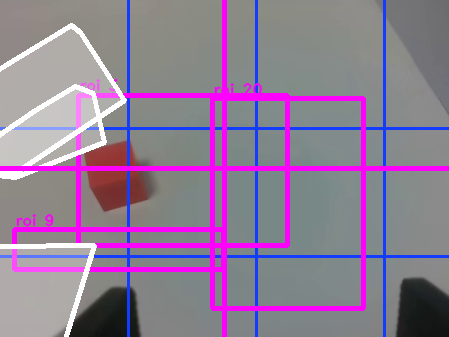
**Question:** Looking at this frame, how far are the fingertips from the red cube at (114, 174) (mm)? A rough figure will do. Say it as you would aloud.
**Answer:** Two hundred thirty-nine millimetres.

